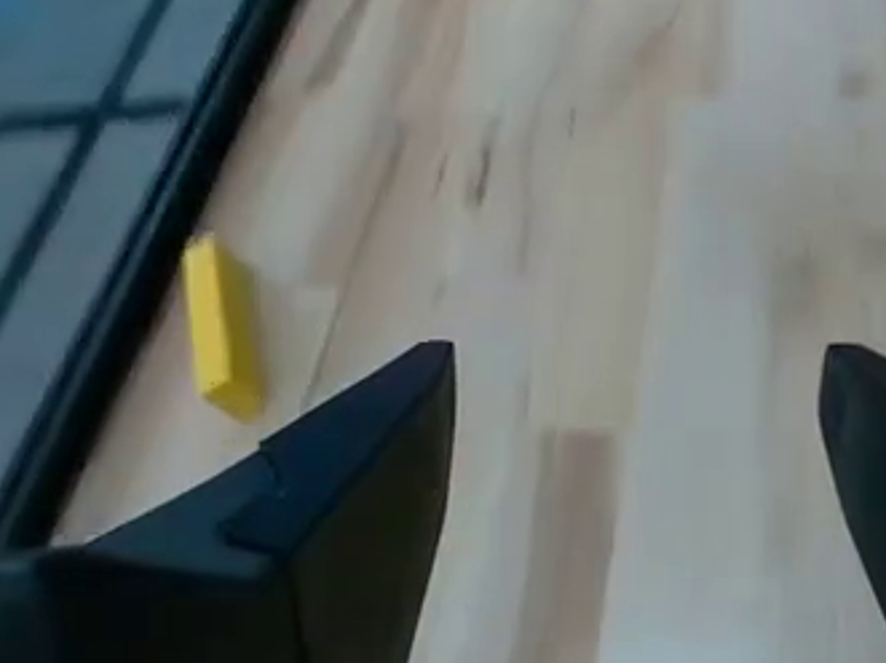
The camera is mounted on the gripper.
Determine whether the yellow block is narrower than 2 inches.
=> yes
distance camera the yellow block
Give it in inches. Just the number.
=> 14.5
